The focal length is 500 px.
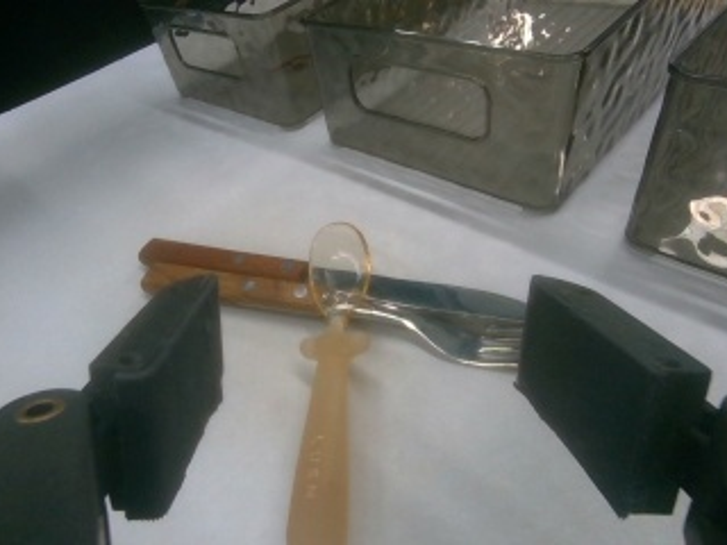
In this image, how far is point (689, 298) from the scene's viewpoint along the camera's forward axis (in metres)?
0.199

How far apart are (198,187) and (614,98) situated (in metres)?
0.233

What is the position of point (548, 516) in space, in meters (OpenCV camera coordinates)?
(0.055, 0.073, 0.151)

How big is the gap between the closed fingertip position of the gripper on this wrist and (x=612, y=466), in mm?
56

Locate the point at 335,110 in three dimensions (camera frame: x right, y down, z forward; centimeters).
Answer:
(-1.7, -9.6, 29.3)

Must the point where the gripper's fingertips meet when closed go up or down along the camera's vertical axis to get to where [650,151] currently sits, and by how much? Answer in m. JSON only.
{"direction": "up", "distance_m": 0.052}

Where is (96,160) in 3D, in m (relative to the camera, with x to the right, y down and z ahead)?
(-0.199, -0.084, 0.353)

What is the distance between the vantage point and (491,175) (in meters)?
0.247

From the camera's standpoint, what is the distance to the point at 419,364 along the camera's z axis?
0.194m

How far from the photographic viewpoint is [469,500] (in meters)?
0.157

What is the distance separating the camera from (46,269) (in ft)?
0.882

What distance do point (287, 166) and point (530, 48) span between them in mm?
203

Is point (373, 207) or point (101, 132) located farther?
point (101, 132)

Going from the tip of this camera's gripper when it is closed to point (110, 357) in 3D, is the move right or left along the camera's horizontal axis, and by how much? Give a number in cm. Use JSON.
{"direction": "left", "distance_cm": 3.6}

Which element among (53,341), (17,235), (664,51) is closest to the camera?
(53,341)

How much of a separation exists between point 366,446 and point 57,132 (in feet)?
1.267

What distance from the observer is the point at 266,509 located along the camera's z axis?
0.162 metres

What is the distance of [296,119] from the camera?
0.335 m

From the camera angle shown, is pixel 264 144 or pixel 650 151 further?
pixel 264 144

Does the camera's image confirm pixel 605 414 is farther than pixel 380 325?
No

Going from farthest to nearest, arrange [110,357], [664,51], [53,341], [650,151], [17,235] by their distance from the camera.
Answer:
[17,235], [664,51], [53,341], [650,151], [110,357]

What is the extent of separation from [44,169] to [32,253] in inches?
4.25

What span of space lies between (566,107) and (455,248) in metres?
0.074

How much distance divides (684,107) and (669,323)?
0.254 feet

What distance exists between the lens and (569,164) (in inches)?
8.95

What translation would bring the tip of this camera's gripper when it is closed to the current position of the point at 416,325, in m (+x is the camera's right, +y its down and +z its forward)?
(0.021, 0.015, 0.087)

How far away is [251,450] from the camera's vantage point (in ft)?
0.581
